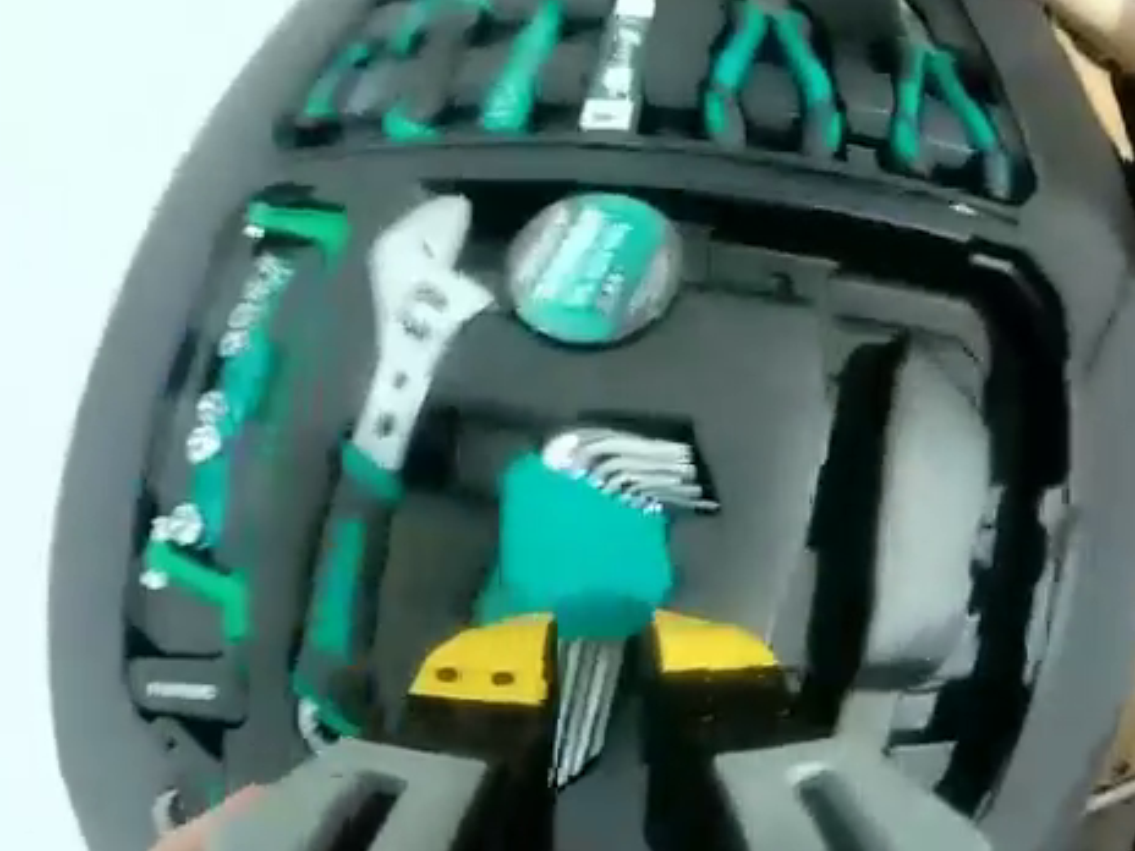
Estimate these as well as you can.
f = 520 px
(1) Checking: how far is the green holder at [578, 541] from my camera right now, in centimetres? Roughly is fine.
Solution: It's about 14 cm away.
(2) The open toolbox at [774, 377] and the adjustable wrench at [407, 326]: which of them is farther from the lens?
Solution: The adjustable wrench is further away.
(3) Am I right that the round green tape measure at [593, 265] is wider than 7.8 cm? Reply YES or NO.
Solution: NO
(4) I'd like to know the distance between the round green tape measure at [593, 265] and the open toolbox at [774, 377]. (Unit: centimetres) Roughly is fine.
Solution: Roughly 7 cm in a straight line.
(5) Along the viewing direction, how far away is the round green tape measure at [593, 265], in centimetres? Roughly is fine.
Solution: The round green tape measure at [593, 265] sits about 16 cm away.
